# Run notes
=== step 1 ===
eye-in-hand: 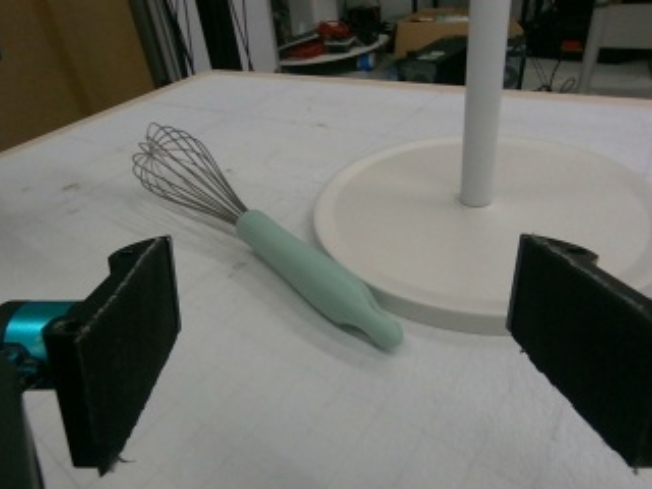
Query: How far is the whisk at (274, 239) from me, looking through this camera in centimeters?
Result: 25.3
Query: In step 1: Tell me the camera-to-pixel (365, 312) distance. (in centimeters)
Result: 21.0
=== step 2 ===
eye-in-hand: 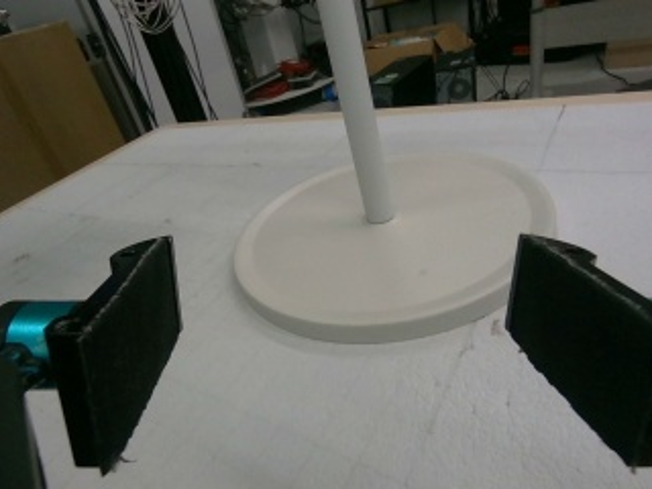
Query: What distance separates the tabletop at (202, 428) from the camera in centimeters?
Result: 20.3
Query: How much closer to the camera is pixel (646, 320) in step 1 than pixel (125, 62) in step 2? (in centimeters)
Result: 126.1
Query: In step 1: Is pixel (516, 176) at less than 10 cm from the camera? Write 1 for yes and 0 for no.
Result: 0
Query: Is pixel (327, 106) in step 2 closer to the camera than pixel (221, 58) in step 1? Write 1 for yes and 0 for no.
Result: 0
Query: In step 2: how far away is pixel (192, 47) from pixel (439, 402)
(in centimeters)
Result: 154.0
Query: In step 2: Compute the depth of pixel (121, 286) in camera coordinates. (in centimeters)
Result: 7.6
